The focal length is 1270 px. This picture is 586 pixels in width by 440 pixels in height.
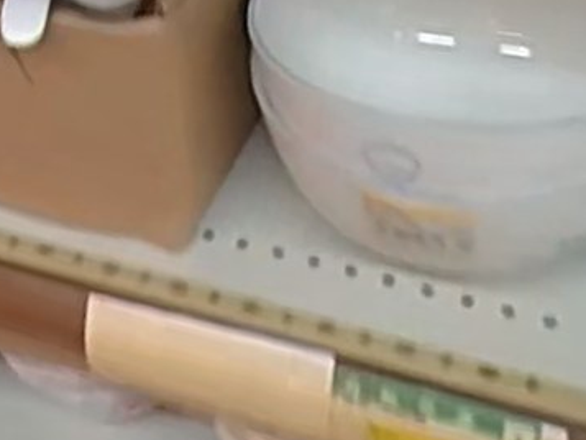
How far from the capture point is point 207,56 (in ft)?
1.552

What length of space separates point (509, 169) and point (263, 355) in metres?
0.119

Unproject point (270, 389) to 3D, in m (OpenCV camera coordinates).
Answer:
(-0.010, 0.063, 0.486)

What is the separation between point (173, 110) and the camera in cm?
46.7

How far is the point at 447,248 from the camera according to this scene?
1.467 feet

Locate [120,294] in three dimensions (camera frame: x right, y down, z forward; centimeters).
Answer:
(-6.8, 2.9, 50.0)

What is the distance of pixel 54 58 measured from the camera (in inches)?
17.90

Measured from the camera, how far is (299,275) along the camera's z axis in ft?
1.676

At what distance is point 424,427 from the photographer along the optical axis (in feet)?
1.547

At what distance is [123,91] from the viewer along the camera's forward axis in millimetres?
461

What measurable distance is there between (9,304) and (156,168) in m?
0.087

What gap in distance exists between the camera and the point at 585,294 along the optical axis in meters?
0.500

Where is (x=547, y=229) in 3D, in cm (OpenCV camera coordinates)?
(8.4, 0.2, 44.9)

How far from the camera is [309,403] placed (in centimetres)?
48.1
